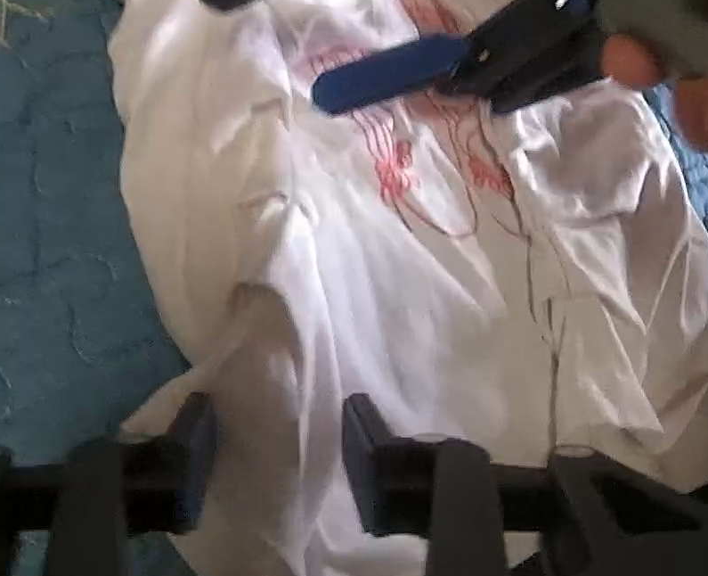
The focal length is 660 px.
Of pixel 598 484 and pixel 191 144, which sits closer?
pixel 598 484

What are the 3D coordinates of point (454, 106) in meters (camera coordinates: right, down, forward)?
(0.042, -0.074, 0.270)

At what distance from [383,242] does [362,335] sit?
3.7cm

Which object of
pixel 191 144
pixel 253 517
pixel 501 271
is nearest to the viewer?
pixel 253 517

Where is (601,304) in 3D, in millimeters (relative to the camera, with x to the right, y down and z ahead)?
(90, 7, 233)

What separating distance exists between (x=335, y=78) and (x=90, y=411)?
14.1 cm

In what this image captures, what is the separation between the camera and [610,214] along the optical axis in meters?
0.251

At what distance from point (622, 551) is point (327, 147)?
0.198 metres

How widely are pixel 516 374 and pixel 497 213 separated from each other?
0.203ft

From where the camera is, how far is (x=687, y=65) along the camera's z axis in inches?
5.84

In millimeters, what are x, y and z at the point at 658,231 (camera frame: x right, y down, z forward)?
(126, -21, 256)

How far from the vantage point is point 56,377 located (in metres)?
0.191

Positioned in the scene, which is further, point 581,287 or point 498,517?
point 581,287

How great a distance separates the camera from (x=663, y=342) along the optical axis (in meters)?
0.252

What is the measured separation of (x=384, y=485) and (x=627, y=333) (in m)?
0.169

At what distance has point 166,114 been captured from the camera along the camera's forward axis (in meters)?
0.215

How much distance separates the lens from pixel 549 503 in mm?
92

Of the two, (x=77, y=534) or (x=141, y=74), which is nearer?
(x=77, y=534)

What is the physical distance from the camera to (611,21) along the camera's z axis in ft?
0.537

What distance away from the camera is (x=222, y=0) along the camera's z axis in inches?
7.08

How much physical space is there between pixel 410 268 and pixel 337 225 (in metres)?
0.030

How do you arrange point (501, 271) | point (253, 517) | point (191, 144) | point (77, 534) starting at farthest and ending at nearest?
point (501, 271)
point (191, 144)
point (253, 517)
point (77, 534)

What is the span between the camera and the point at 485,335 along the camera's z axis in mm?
232
